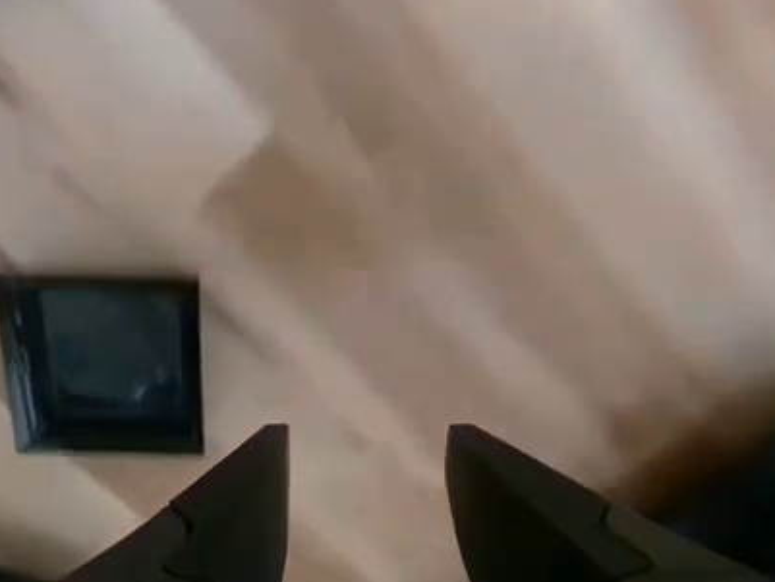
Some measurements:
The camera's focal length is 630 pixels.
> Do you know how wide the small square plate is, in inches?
About 2.6 inches.
